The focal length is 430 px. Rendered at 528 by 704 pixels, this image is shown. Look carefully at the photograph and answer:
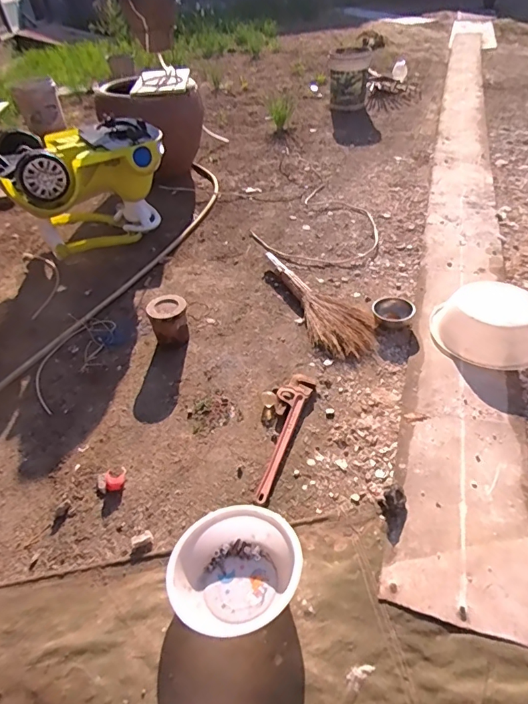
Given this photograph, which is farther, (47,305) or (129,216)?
(129,216)

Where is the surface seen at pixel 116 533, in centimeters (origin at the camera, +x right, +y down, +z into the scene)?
(-33.8, 41.5, 99.1)

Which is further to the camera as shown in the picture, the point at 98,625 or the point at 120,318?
the point at 120,318

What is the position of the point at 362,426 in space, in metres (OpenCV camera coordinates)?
(0.257, 0.196, 1.136)

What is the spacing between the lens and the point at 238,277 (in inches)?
66.25

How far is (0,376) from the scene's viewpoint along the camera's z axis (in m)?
1.422

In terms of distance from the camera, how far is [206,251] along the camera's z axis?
6.023 ft

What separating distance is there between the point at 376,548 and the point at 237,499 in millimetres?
328

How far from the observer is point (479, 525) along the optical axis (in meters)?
0.901

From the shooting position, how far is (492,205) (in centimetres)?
185.5

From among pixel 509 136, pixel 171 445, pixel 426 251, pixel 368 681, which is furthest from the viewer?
pixel 509 136

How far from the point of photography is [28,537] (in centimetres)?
100.3

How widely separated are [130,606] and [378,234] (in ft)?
5.037

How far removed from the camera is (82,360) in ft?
4.688

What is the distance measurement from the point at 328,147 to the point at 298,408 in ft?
6.018

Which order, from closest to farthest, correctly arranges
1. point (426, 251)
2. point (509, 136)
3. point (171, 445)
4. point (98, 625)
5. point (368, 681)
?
point (368, 681) < point (98, 625) < point (171, 445) < point (426, 251) < point (509, 136)

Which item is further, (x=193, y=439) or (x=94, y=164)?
(x=94, y=164)

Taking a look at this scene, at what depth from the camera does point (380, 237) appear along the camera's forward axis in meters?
1.760

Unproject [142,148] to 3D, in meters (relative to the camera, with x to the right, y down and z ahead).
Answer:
(-0.451, -0.758, 1.616)

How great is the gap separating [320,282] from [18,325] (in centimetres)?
113.1

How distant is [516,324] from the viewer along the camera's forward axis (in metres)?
1.155

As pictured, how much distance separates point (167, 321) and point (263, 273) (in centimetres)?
47.4

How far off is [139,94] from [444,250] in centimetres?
148.1
